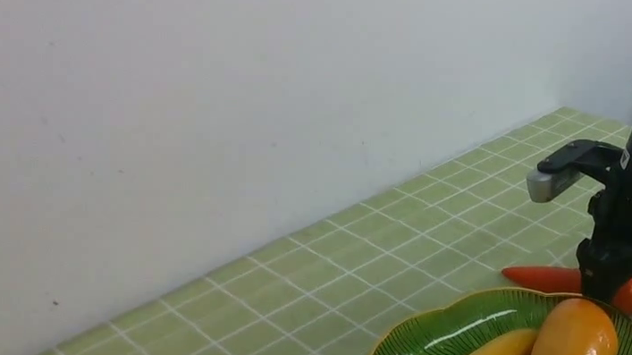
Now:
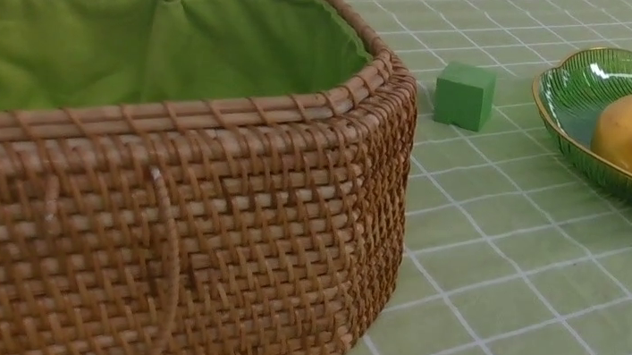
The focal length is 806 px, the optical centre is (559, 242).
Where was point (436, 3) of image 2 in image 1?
[235, 282]
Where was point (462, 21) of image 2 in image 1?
[266, 300]
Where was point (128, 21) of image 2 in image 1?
out of view
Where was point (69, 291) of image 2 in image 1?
out of view
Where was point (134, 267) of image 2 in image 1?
out of view
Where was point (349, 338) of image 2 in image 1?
out of view
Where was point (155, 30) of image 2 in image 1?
out of view
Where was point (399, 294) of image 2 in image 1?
out of view
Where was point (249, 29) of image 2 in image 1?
out of view
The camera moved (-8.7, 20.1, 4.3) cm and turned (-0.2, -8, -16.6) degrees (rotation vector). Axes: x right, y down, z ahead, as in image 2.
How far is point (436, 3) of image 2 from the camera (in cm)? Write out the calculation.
Same point in image 1: (235, 282)
Lens distortion: small
With the camera's turn undone = (235, 282) rotated by (0.2, 8, 16.6) degrees = (360, 203)
Parallax in y = 203 - 3 = 200 px
Pixels from centre = 203 - 242 = -39 px
Depth = (focal length * move down - pixels from centre * move ahead) / parallax = (806 * 20.1 - (-39) * 4.3) / 200 = (16200.6 - (-167.7)) / 200 = 16368.3 / 200 = 81.8 cm
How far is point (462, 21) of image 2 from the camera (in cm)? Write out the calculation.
Same point in image 1: (266, 300)
Lens distortion: small
With the camera's turn undone = (266, 300) rotated by (0.2, 8, 16.6) degrees = (383, 228)
Parallax in y = 228 - 21 = 207 px
Pixels from centre = 228 - 242 = -14 px
Depth = (focal length * move down - pixels from centre * move ahead) / parallax = (806 * 20.1 - (-14) * 4.3) / 207 = (16200.6 - (-60.2)) / 207 = 16260.8 / 207 = 78.6 cm
